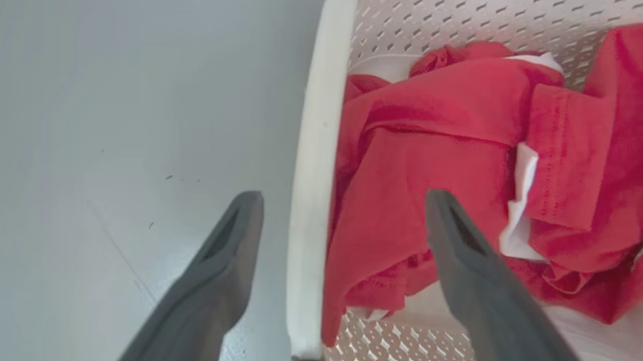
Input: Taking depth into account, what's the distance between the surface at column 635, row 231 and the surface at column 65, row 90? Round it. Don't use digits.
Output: thirty-five centimetres
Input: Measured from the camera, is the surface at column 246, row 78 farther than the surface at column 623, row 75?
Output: yes
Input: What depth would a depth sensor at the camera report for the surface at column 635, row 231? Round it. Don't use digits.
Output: twenty-one centimetres
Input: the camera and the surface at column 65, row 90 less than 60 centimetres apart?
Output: yes
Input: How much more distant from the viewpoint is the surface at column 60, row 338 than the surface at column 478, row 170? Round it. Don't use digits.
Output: seven centimetres
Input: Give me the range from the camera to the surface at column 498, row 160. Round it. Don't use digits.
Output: twenty centimetres
